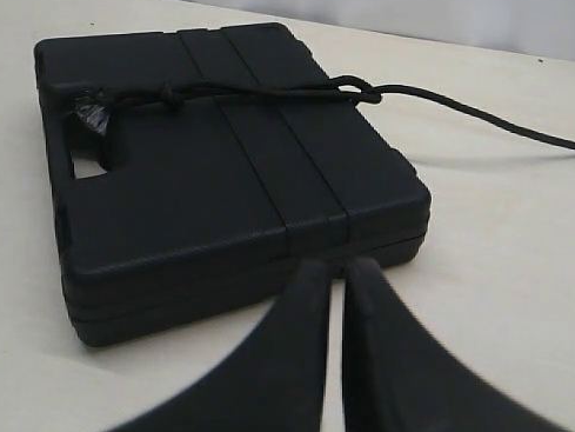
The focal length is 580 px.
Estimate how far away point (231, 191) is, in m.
0.34
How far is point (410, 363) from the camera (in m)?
0.08
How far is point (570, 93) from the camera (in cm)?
61.2
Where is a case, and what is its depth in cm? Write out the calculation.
Pixel: (231, 188)
Edge pixels: (53, 195), (399, 153)
Size in pixels = √((399 - 53)² + (195 - 153)²) = 349 px
Physical size ≈ 21.2 cm
Distance = focal length · physical size / size in pixels = 580 · 21.2 / 349 = 35.2 cm
